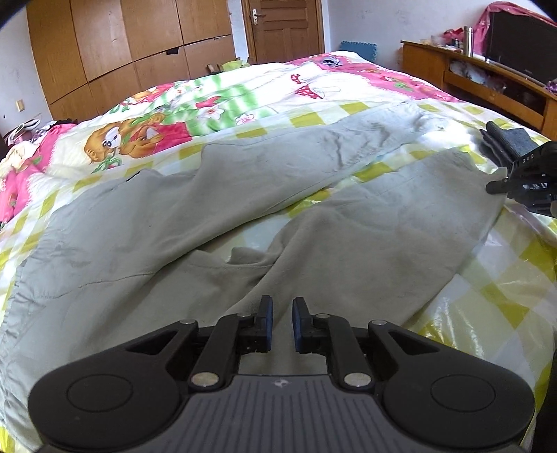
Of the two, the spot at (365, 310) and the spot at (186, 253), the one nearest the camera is the spot at (365, 310).
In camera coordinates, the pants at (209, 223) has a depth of 0.258 metres.
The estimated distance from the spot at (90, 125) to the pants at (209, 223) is 0.909 metres.
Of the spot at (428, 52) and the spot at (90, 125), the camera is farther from the spot at (428, 52).
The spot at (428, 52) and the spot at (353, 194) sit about 1.505 metres from each other.
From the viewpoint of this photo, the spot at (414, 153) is 0.343 metres away.
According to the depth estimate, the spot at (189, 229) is 0.261 metres from the camera.
